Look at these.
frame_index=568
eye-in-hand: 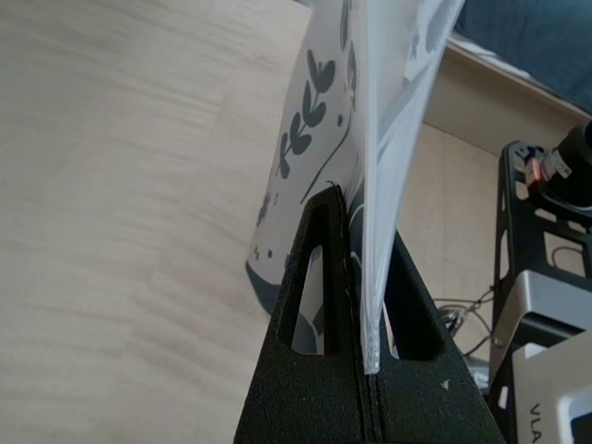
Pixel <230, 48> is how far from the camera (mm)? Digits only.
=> 324
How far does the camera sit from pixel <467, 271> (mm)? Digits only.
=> 1310
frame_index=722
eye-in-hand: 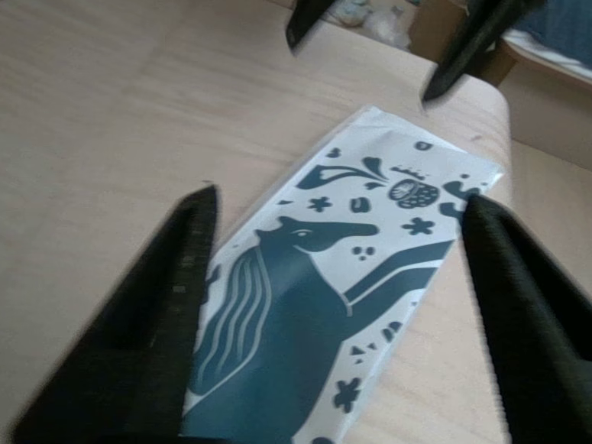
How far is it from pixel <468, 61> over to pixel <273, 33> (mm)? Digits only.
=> 159
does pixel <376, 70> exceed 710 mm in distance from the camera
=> No.
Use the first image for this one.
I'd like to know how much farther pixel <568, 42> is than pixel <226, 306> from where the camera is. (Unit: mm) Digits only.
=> 994
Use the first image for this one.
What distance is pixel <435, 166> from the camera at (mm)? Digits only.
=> 1488
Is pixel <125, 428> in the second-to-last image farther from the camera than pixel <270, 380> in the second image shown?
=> No.
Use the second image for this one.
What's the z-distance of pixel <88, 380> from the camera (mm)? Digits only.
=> 70
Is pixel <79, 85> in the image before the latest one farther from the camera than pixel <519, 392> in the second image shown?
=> Yes.
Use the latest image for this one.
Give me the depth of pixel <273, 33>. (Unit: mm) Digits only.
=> 352
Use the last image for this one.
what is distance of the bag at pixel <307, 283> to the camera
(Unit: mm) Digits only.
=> 250
